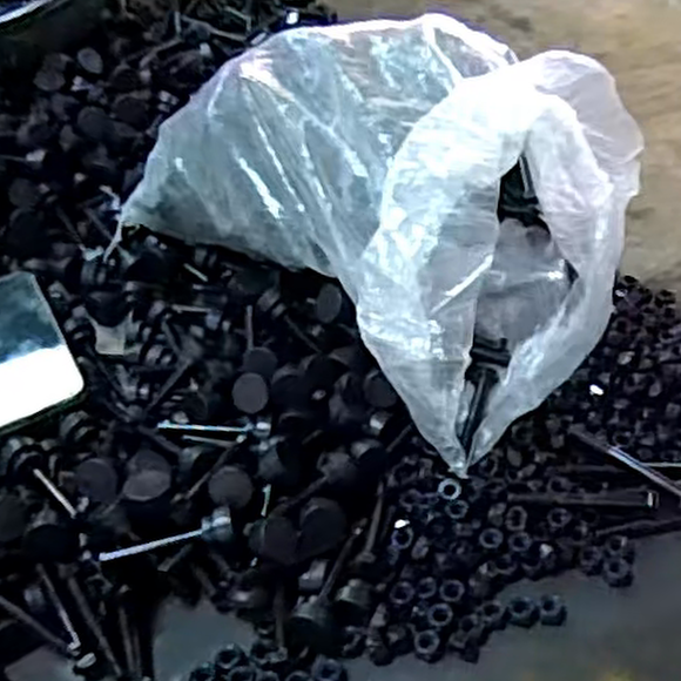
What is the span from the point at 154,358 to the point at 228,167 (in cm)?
15.1

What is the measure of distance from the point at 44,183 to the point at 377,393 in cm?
41.2

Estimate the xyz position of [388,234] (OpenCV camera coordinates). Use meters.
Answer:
(0.031, -0.062, 0.549)

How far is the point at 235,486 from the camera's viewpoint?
533 mm

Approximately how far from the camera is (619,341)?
616mm

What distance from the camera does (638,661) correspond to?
0.47 meters

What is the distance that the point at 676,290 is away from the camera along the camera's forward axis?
2.284ft

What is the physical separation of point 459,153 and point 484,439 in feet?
0.59

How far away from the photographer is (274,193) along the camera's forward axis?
0.62 metres

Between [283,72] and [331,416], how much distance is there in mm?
254

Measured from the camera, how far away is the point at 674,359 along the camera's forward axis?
2.023 ft

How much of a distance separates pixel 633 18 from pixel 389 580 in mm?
819

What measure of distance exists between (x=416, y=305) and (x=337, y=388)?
0.09 metres

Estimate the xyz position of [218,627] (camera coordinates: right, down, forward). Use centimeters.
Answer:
(-7.1, 17.1, 53.0)

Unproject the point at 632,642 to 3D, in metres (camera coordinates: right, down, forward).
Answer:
(0.167, 0.173, 0.484)

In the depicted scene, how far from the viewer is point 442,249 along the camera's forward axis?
1.768 feet

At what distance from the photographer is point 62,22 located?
2.993 ft

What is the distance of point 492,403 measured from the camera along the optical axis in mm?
579
